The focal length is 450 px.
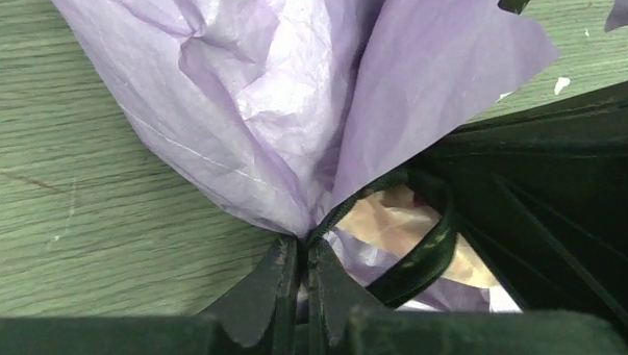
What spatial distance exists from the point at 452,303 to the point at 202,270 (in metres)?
0.09

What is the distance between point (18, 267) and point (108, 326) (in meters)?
0.12

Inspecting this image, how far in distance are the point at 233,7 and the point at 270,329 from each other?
0.08 metres

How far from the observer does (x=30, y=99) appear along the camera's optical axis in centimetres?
12.4

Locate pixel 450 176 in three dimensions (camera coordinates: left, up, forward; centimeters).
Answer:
(-3.9, 0.0, 13.0)

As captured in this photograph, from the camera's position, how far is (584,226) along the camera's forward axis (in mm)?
101

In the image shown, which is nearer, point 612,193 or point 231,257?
point 612,193

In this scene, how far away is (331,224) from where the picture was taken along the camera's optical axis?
136mm

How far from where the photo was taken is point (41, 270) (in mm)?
134

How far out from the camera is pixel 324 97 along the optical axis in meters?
0.13

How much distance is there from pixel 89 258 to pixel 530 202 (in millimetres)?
129

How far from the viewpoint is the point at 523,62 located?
103mm

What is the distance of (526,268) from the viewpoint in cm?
12.0

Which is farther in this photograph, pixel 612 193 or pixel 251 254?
pixel 251 254

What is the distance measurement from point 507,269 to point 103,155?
0.12m

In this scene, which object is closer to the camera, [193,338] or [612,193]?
[193,338]

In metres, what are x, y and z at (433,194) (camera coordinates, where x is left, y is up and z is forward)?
(-0.036, -0.005, 0.137)

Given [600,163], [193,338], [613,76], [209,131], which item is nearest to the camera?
[193,338]

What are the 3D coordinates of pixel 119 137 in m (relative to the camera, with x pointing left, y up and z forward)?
(0.059, 0.012, 0.137)

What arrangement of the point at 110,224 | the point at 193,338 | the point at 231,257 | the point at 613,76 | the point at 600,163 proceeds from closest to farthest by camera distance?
1. the point at 193,338
2. the point at 600,163
3. the point at 110,224
4. the point at 231,257
5. the point at 613,76

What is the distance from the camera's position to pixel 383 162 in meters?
0.12

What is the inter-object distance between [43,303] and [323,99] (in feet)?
0.35

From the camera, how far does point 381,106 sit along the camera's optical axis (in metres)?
0.12
